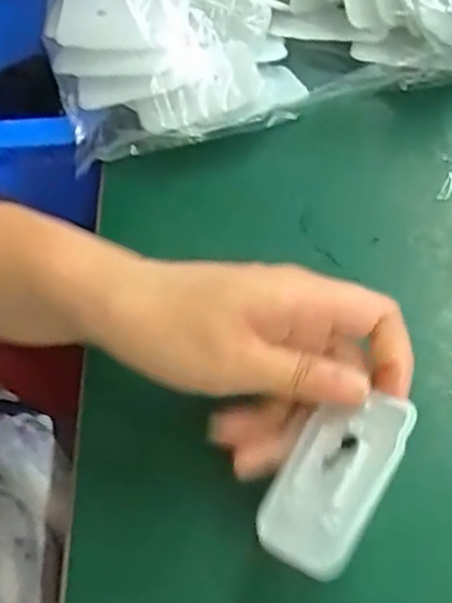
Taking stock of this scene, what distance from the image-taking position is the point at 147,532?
33.8 centimetres

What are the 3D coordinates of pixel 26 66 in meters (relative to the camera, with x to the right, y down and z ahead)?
(-0.148, -0.177, 0.545)

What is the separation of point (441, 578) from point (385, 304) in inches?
5.71

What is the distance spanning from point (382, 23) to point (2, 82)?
297 millimetres

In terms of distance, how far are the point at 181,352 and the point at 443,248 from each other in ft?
0.534

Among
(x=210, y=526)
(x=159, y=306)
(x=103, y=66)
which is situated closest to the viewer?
(x=159, y=306)

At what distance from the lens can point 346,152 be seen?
15.44 inches

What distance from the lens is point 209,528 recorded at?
335 mm

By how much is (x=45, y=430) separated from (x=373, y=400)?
0.907ft

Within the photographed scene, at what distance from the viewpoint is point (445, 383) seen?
1.035 feet

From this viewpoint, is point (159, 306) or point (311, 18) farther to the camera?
point (311, 18)

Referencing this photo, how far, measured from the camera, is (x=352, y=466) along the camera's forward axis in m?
0.248

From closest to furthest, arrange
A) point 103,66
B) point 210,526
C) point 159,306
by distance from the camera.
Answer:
point 159,306, point 210,526, point 103,66

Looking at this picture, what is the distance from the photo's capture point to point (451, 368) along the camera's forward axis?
0.318 metres

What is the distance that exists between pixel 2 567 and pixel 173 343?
0.197m

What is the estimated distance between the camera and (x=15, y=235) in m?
0.297

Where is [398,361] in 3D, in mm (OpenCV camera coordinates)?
(66, 23, 257)

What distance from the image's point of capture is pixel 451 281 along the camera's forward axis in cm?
33.7

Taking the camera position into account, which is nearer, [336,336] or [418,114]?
[336,336]

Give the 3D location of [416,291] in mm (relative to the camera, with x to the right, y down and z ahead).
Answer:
(96, -5, 338)

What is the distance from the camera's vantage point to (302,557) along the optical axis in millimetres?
244

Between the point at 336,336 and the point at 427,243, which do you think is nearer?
the point at 336,336

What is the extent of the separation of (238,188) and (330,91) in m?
0.073
